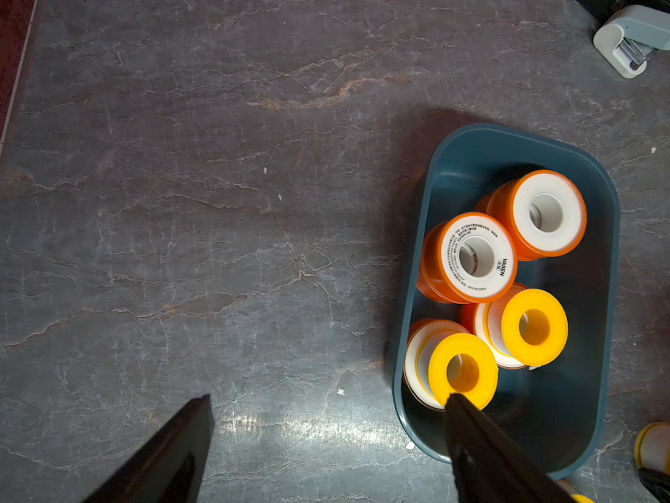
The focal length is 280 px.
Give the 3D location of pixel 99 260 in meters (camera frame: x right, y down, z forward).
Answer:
(-0.216, 0.008, 0.252)

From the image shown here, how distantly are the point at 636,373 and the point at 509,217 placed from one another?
22.3 centimetres

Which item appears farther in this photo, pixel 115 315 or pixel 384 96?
pixel 384 96

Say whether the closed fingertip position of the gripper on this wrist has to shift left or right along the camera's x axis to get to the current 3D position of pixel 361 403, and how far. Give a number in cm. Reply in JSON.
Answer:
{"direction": "right", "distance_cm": 2.7}

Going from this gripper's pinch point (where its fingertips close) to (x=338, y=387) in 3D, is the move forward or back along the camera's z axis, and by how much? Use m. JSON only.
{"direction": "forward", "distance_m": 0.169}

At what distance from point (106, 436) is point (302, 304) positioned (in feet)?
0.65

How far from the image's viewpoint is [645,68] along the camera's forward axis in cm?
33.3

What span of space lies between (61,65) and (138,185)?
0.443 feet

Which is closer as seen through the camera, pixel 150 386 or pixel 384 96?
pixel 150 386

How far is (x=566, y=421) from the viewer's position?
9.34 inches

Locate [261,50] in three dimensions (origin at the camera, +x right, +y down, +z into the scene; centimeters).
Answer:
(-7.6, -19.4, 28.7)

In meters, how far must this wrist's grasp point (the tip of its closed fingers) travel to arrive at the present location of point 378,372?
0.19

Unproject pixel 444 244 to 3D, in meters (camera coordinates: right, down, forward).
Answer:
(0.089, -0.006, 0.233)

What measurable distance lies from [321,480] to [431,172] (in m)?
0.27

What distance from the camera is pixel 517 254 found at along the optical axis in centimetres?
25.8

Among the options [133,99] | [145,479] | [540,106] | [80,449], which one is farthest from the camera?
[540,106]

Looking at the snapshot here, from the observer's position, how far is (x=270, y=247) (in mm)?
270

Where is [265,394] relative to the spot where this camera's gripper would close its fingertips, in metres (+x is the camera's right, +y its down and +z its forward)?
(-0.061, 0.072, 0.162)

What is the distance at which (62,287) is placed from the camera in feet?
0.81

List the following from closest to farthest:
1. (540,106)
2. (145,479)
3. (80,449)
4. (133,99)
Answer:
1. (145,479)
2. (80,449)
3. (133,99)
4. (540,106)

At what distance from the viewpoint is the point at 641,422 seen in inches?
11.54

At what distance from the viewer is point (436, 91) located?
11.94 inches

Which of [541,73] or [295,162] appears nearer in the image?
[295,162]

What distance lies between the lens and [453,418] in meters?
0.09

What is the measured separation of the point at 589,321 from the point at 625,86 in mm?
273

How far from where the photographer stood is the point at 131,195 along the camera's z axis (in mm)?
260

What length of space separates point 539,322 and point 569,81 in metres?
0.26
